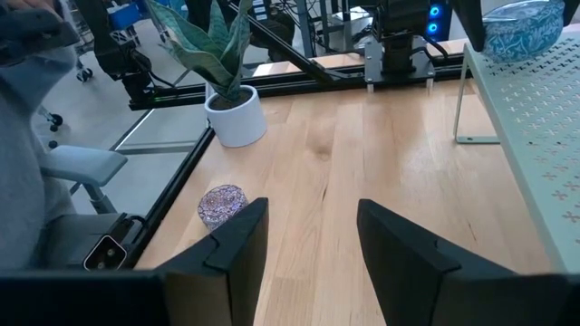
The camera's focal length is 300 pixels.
[request] Looking at this frame, should the TCP go left to align with the white pot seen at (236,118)? Yes or no?
[reply] Yes
[request] Depth to the white pot, please. Use cm. Tell me briefly.
[reply] Depth: 49.0 centimetres.
